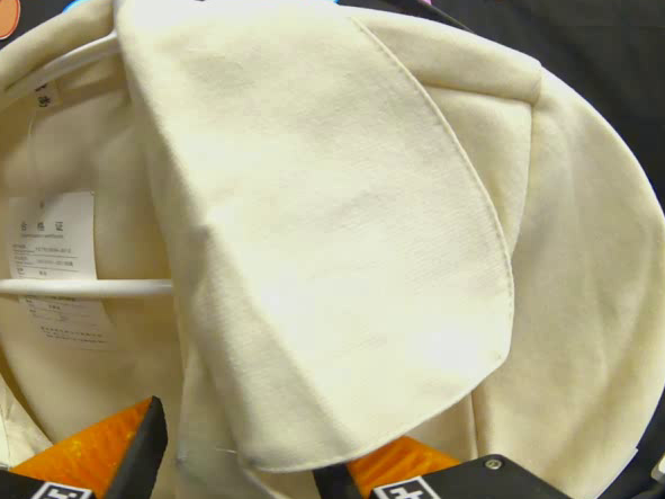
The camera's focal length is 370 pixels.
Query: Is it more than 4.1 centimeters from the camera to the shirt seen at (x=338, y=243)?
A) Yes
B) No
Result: A)
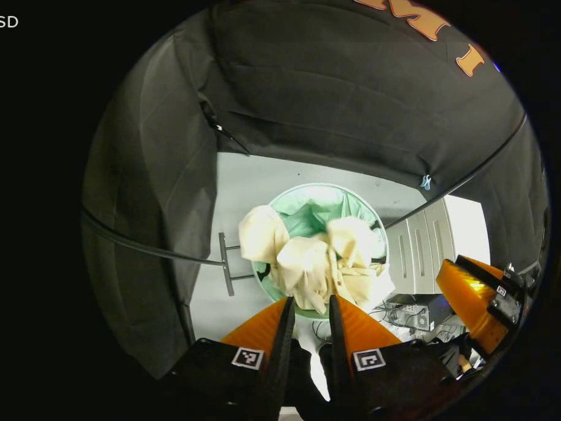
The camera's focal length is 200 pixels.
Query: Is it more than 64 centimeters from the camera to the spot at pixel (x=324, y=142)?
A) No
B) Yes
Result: B)
